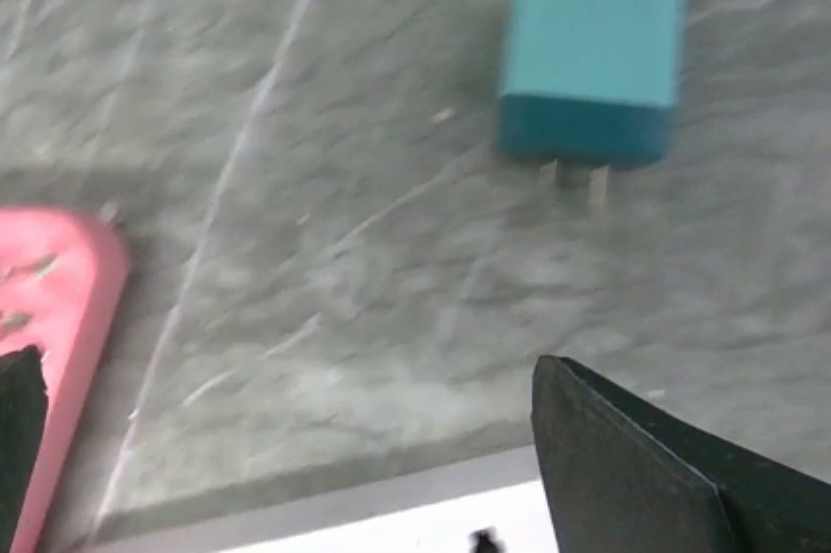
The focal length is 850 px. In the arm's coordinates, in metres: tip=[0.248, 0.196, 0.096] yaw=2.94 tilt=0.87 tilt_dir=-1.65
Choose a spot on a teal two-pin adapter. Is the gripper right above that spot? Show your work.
Teal two-pin adapter: at (595, 30)
Where the gripper would land: (346, 331)
Offset right in the image ≈ 0.064 m
Offset up in the image ≈ 0.076 m
Image right, in the arm's axes = (cos(yaw), sin(yaw)) = (cos(2.94), sin(2.94)) = (-0.980, 0.200)
Image up, in the arm's axes = (-sin(yaw), cos(yaw)) = (-0.200, -0.980)
Move = offset right × image right + offset up × image up = 0.064 × (-0.980, 0.200) + 0.076 × (-0.200, -0.980) = (-0.078, -0.062) m
Target = tip + move = (0.248, 0.196) + (-0.078, -0.062) = (0.170, 0.134) m
Length of the move = √((-0.078)² + (-0.062)²) = 0.100 m
Lined up (within 0.02 m)? 0.100 ≥ 0.02, so no
